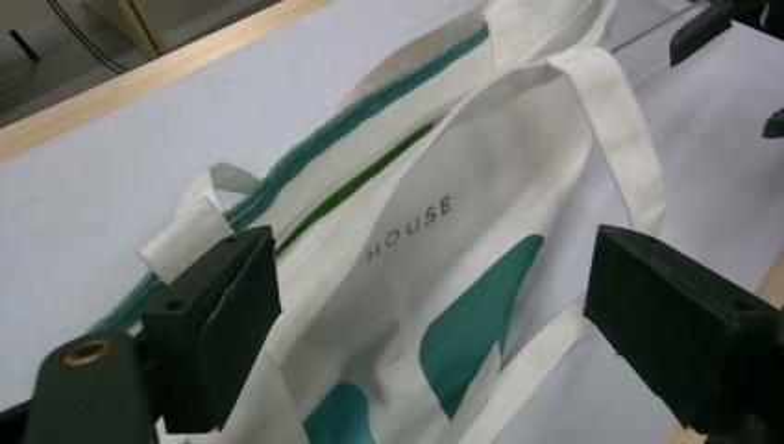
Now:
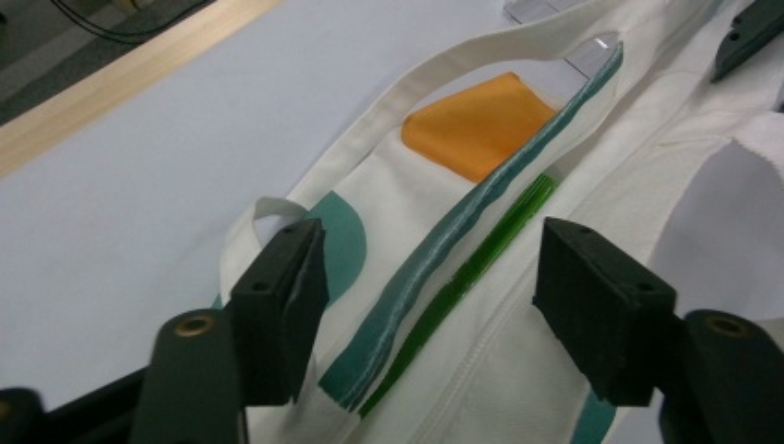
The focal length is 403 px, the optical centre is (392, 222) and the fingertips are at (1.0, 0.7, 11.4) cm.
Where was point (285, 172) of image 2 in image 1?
[263, 161]
